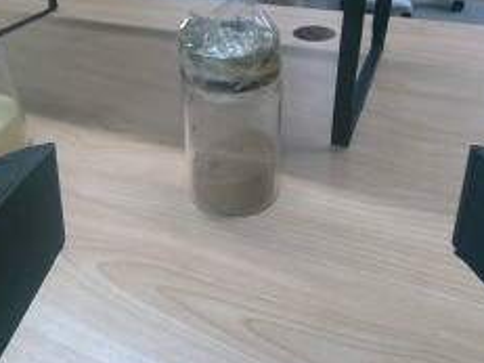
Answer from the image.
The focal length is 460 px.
### How long is it, the brown jar at pixel (231, 118)? Reply in plain English.
0.137 m or so.

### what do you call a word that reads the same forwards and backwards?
it's called a palindrome, like "level".

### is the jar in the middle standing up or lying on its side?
it's standing upright.

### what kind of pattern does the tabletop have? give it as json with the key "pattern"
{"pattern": "wood grain"}

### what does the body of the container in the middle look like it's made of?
it looks like clear glass, or maybe a clear hard plastic.

### How far should the jaws open to grab the brown jar at pixel (231, 118)? Reply in plain English.
Probably around 0.059 m.

